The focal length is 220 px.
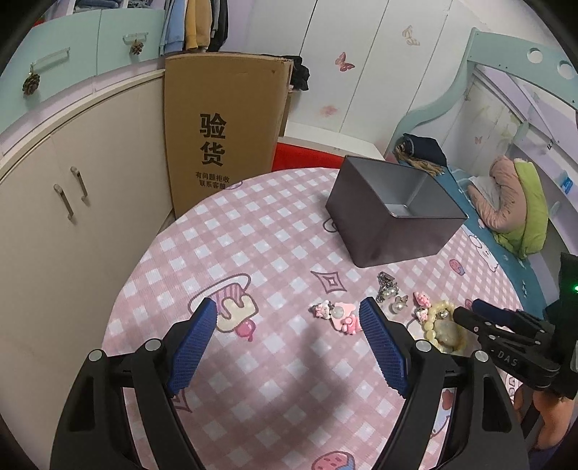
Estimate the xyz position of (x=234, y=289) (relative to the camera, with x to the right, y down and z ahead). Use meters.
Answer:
(-0.043, 0.036, 0.166)

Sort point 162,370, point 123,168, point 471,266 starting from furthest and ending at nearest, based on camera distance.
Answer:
point 123,168 → point 471,266 → point 162,370

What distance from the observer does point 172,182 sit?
893 mm

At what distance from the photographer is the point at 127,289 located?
5.54 inches

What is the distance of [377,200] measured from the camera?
0.171 m

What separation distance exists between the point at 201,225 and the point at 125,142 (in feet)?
2.020

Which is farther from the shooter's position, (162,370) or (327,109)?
(327,109)

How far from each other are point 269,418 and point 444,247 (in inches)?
11.67

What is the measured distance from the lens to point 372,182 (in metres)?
0.251

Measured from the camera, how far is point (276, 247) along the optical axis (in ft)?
0.665

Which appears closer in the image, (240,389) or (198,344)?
(198,344)

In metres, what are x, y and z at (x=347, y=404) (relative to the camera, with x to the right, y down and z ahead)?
(0.040, 0.113, 0.123)

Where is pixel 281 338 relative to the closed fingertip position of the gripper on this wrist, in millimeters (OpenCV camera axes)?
(-6, 33, 18)

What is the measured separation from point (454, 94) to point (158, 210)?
6.415ft

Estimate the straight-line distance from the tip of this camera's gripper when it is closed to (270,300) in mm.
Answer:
41

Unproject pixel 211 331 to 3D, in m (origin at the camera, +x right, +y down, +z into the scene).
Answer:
(-0.040, 0.045, 0.103)

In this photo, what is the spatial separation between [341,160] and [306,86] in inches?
19.02

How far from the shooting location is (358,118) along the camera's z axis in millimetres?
1290

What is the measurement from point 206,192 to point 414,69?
1.473 metres

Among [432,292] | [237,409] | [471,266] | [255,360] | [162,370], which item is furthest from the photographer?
[471,266]

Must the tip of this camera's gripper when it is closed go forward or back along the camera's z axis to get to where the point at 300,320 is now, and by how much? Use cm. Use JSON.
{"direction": "forward", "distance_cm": 3.1}

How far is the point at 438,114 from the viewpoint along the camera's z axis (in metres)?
1.122

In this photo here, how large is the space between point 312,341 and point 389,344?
8.4cm

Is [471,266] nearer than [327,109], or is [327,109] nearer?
[471,266]

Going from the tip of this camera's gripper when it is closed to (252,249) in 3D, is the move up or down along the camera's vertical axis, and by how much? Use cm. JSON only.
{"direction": "up", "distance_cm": 2.9}

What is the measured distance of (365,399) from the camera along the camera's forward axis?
4.97 inches

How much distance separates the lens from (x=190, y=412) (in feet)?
0.326
